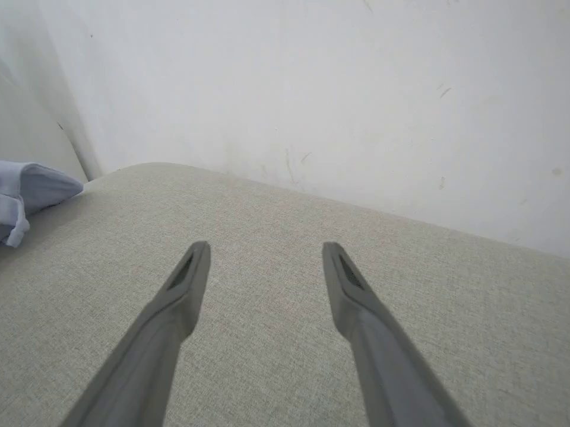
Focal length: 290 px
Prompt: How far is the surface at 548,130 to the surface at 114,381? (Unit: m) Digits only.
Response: 0.460

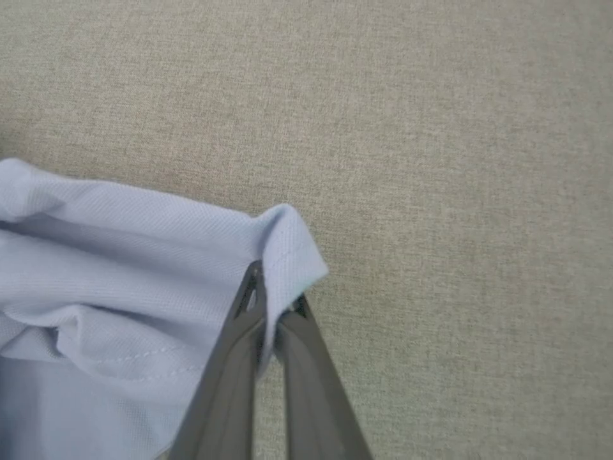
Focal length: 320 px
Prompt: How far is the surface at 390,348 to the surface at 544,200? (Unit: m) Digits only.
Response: 0.103

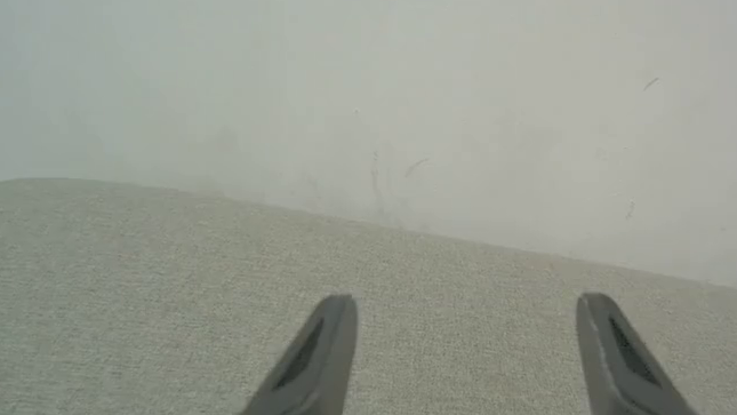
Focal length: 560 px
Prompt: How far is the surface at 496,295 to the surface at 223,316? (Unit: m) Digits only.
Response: 0.157

